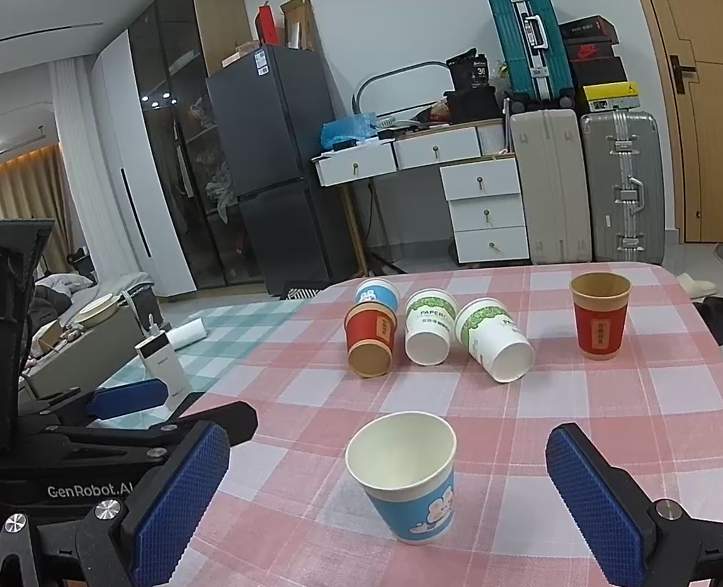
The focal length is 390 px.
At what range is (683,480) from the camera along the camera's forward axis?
0.21 meters

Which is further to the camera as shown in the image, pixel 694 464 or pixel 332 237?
pixel 332 237

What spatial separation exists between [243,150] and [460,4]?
154.8 centimetres

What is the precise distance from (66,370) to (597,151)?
2.15 meters

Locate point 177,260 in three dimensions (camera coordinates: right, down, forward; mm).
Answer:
(-1517, -288, 2938)

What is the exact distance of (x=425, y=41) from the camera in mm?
1907

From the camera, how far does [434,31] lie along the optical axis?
1.86m

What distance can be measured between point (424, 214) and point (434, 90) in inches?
31.17

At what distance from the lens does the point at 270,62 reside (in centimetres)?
182.5

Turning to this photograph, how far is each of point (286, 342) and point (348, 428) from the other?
0.28 meters

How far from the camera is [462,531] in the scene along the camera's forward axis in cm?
25.1

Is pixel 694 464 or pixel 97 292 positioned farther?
pixel 97 292

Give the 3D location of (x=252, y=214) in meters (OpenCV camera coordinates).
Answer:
(-0.676, -0.494, 2.294)

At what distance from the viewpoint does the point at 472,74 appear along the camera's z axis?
1.53 metres

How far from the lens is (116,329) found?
1.12 meters

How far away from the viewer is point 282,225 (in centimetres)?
224.0

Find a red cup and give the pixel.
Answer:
[370, 339]

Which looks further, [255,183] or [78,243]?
[78,243]
